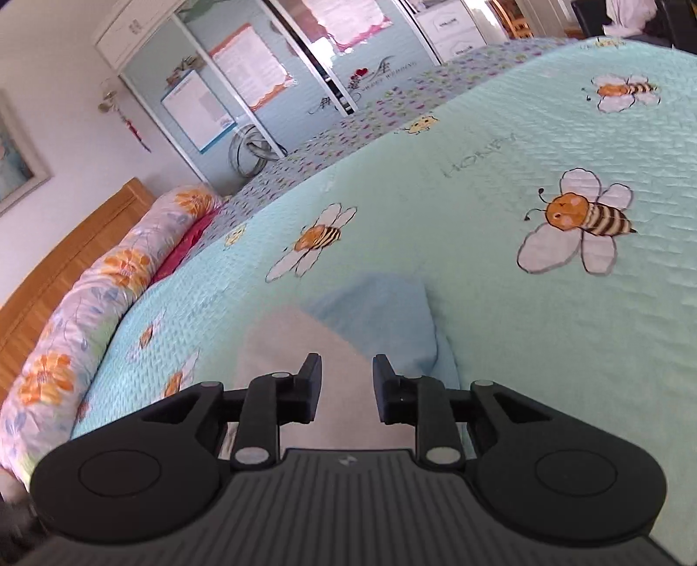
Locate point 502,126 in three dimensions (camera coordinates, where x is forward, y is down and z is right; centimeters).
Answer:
(42.5, -24.8, 23.8)

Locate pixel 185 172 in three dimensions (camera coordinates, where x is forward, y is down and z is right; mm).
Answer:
(2306, -920, -1344)

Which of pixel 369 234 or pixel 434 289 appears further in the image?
pixel 369 234

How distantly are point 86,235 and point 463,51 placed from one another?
2545 millimetres

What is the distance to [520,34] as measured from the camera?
2767mm

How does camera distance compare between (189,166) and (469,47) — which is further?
(189,166)

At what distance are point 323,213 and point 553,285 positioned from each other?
17.45 inches

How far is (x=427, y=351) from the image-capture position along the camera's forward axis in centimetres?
18.5

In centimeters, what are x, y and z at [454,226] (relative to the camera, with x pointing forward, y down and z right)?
(31.9, -6.0, 10.6)

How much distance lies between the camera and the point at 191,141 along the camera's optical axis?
87.65 inches

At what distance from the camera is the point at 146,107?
78.83 inches

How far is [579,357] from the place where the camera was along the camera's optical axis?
0.153 meters

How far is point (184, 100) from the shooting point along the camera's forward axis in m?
2.009

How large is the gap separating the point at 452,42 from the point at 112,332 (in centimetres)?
249.2

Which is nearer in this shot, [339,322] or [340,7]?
[339,322]

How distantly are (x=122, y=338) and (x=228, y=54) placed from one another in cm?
209.0

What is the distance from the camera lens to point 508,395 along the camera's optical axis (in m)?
0.077

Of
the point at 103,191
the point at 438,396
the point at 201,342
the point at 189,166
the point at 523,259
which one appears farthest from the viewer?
the point at 189,166

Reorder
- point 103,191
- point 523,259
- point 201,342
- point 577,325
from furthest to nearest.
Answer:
point 103,191 → point 201,342 → point 523,259 → point 577,325

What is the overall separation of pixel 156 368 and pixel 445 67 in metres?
1.378

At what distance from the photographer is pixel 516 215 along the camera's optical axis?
27.3 cm

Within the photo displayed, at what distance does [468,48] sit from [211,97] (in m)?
1.899

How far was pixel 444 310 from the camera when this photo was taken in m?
0.249
